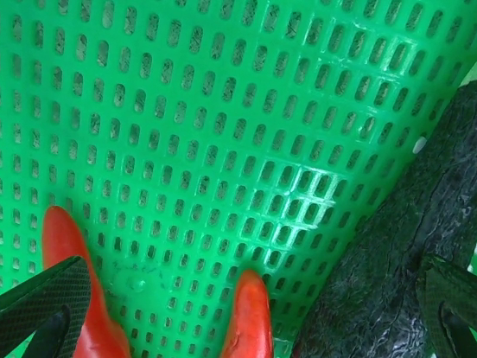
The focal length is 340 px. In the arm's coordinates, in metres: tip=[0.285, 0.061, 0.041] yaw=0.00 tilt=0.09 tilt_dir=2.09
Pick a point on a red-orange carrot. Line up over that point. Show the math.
Red-orange carrot: at (249, 332)
Spot straight below the gripper: (256, 212)
Offset right in the picture: about -0.002 m
Offset up in the picture: about -0.043 m
Picture right, in the arm's axes = (cos(yaw), sin(yaw)) = (cos(0.00), sin(0.00)) = (1.000, 0.000)
Picture up, in the arm's axes = (-sin(yaw), cos(yaw)) = (0.000, 1.000)
Move = offset right * picture right + offset up * picture up = -0.002 * (1.000, 0.000) + (-0.043) * (0.000, 1.000) = (-0.002, -0.043) m
Goal = tip + move = (0.285, 0.061) + (-0.002, -0.043) = (0.283, 0.018) m
Length of the move = sqrt((-0.002)^2 + (-0.043)^2) = 0.043 m
Lined up already (within 0.02 m)? 0.043 >= 0.02, so no
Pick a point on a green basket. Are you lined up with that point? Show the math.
Green basket: at (220, 102)
Spot straight below the gripper: (256, 212)
Offset right in the picture: about -0.012 m
Offset up in the picture: about 0.041 m
Picture right, in the arm's axes = (cos(yaw), sin(yaw)) = (cos(0.00), sin(0.00)) = (1.000, 0.000)
Picture up, in the arm's axes = (-sin(yaw), cos(yaw)) = (0.000, 1.000)
Move = offset right * picture right + offset up * picture up = -0.012 * (1.000, 0.000) + 0.041 * (0.000, 1.000) = (-0.012, 0.041) m
Goal = tip + move = (0.285, 0.061) + (-0.012, 0.041) = (0.273, 0.102) m
Length of the move = sqrt((-0.012)^2 + 0.041^2) = 0.043 m
Lined up (within 0.02 m)? 0.043 >= 0.02, so no
